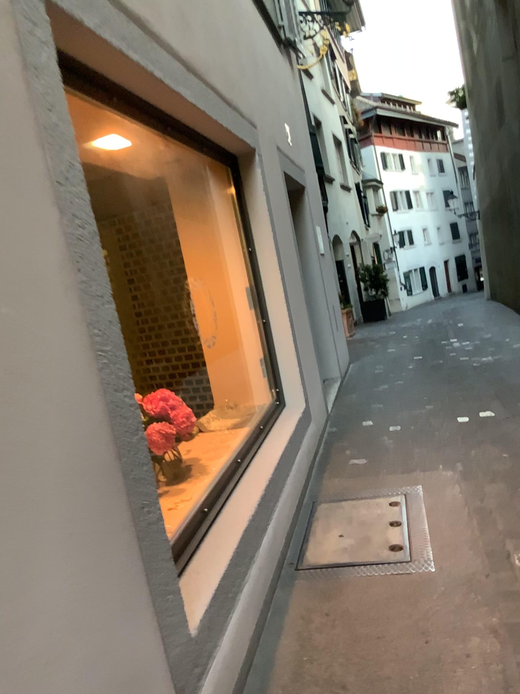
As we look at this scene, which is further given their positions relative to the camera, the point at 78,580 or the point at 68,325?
the point at 68,325

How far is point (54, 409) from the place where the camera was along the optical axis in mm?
1148

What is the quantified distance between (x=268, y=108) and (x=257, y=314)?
5.62 ft

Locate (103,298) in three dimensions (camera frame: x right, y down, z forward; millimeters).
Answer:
(-385, -102, 1420)

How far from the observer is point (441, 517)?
274 cm

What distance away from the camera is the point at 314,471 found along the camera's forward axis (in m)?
3.62

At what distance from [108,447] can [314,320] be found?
3.68m

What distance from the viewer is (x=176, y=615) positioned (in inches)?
59.3

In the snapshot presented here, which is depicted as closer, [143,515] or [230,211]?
[143,515]

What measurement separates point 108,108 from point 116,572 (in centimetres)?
156

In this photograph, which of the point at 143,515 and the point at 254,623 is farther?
the point at 254,623

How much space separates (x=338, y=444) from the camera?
4129 mm

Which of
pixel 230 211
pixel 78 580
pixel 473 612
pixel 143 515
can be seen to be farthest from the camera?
pixel 230 211

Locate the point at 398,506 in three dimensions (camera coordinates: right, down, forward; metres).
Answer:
(0.72, 0.86, 2.95)

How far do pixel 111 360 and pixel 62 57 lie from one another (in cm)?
95

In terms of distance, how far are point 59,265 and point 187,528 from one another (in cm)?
127

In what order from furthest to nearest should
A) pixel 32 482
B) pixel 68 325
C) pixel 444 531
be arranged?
pixel 444 531, pixel 68 325, pixel 32 482

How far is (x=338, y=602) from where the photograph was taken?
223 centimetres

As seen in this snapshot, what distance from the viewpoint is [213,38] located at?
3109mm

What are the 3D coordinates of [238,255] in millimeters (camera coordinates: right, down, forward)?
(-136, -564, 3832)

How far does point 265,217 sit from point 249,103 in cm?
76

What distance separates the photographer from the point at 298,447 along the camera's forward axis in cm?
341

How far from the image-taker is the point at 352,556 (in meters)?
2.55
